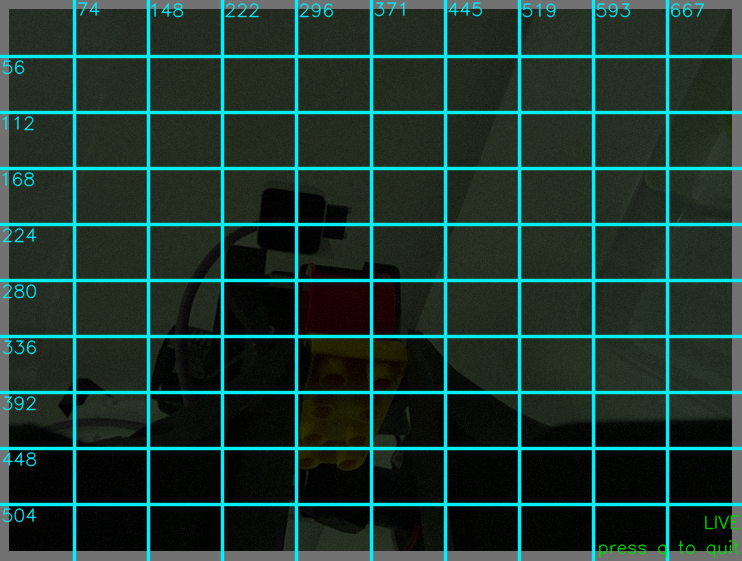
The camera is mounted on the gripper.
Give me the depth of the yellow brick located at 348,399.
around 0.151 m
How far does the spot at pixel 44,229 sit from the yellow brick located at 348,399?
around 0.767 m
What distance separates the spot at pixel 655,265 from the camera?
around 0.292 m
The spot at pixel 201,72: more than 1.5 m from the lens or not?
nope
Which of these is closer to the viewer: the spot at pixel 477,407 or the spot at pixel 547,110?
the spot at pixel 477,407
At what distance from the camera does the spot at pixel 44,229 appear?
around 0.705 m
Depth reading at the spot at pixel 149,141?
around 0.654 m
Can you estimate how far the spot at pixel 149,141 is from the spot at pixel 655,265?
around 0.661 m
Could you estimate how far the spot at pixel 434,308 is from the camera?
around 0.670 m
